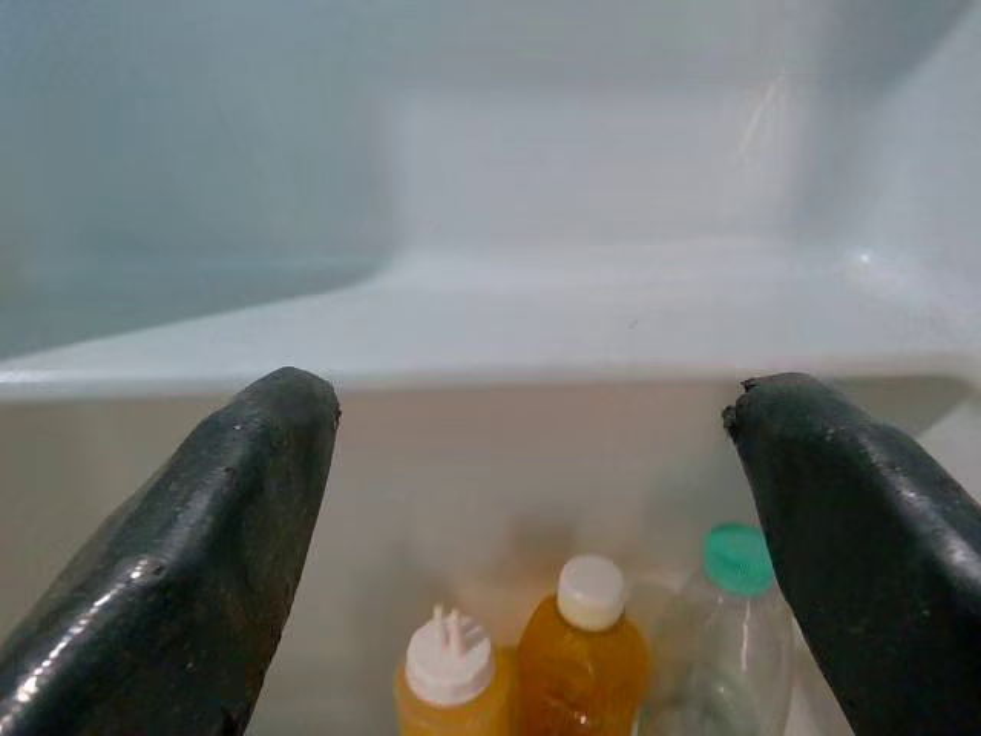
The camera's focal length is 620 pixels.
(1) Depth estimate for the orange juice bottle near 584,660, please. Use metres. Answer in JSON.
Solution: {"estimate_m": 0.258}
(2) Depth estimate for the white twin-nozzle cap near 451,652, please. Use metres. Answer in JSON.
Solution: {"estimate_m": 0.252}
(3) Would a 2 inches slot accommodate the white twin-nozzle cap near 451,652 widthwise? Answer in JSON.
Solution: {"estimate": true}
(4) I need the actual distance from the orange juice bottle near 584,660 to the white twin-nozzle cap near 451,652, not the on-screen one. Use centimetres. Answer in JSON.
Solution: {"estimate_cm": 5.6}
